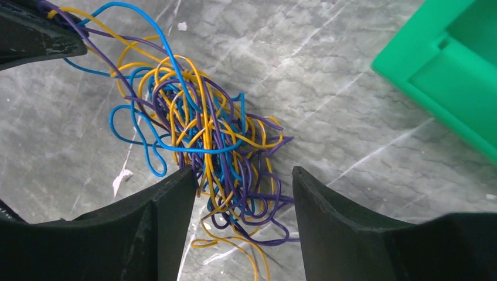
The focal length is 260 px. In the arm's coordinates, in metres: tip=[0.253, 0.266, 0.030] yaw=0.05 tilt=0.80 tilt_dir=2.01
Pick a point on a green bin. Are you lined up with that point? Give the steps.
Green bin: pixel (437, 60)
Where the gripper would land if lowered vertically: (243, 171)
Offset right in the picture ≈ 0.086 m
Offset up in the picture ≈ 0.055 m
Picture right, in the arm's axes = (cos(yaw), sin(yaw)) = (cos(0.05), sin(0.05)) = (0.999, 0.050)
Picture up, in the arm's axes = (-sin(yaw), cos(yaw)) = (-0.050, 0.999)
Move = offset right × picture right + offset up × picture up = 0.086 × (0.999, 0.050) + 0.055 × (-0.050, 0.999) = (0.083, 0.059) m
Goal = tip + move = (0.253, 0.266) + (0.083, 0.059) = (0.336, 0.325) m
Length of the move = √(0.083² + 0.059²) = 0.102 m
Lined up (within 0.02 m)? 0.102 ≥ 0.02, so no
